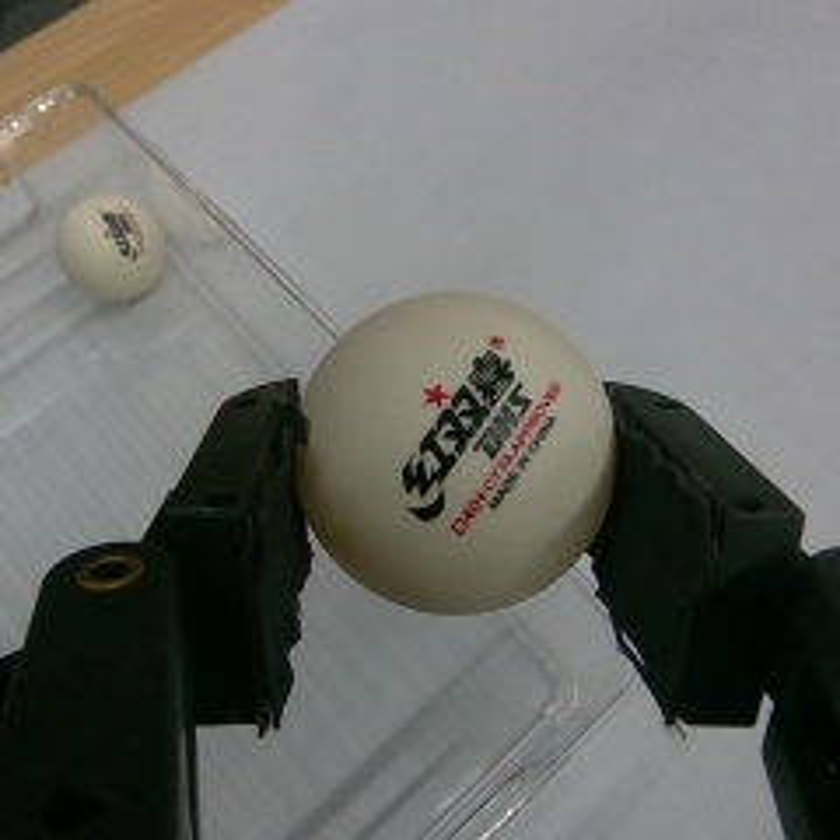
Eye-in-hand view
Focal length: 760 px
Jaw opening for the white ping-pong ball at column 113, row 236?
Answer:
about 38 mm
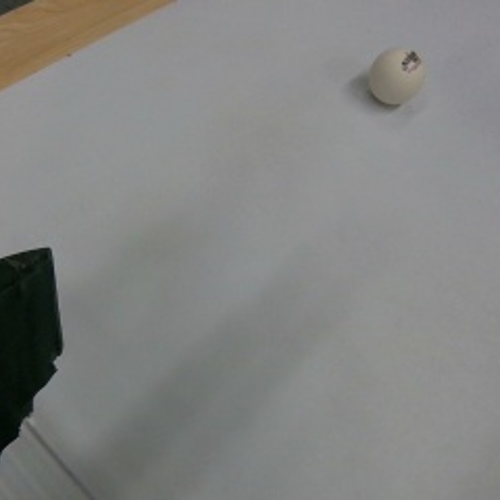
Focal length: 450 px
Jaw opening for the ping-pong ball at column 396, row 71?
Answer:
about 37 mm
